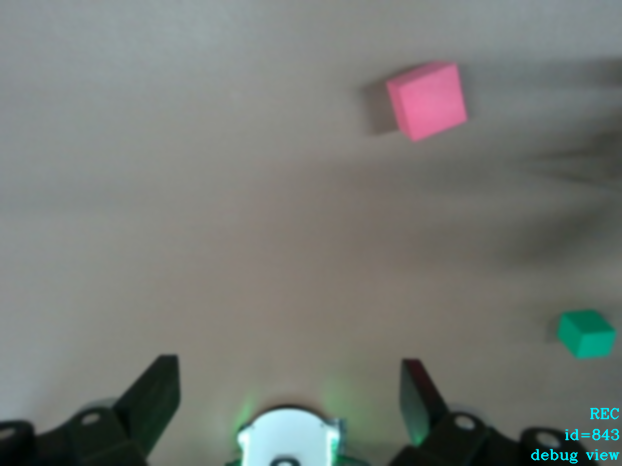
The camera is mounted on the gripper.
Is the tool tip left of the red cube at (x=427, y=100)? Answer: Yep.
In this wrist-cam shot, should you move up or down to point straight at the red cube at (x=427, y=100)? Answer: up
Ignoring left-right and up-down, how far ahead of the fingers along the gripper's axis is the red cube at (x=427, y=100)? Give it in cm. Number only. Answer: 23.6
